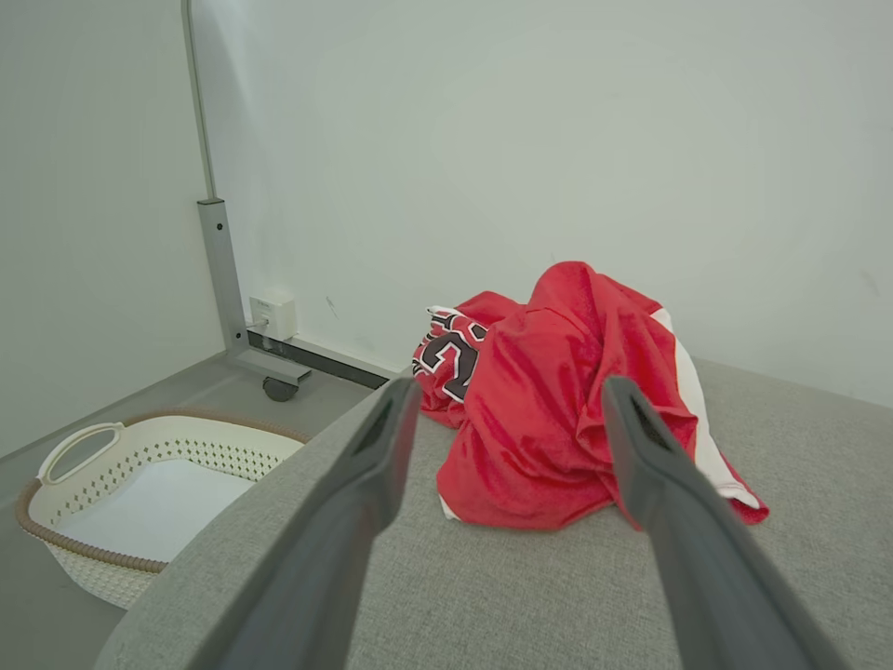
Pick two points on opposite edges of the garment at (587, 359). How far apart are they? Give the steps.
Real span: about 15.8 cm
Endpoints: (584, 264), (592, 511)
Span in the image = sqrt((592 - 584)^2 + (511 - 264)^2) = 247 px
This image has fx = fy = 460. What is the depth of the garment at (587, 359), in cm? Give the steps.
Depth = focal length * real span / span in the image = 460 * 15.8 / 247 = 29.4 cm
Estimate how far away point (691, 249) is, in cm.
64.3
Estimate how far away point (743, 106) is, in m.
0.56
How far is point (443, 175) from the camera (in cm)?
74.2
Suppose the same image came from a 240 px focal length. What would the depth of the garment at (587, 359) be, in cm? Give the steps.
Depth = focal length * real span / span in the image = 240 * 15.8 / 247 = 15.4 cm
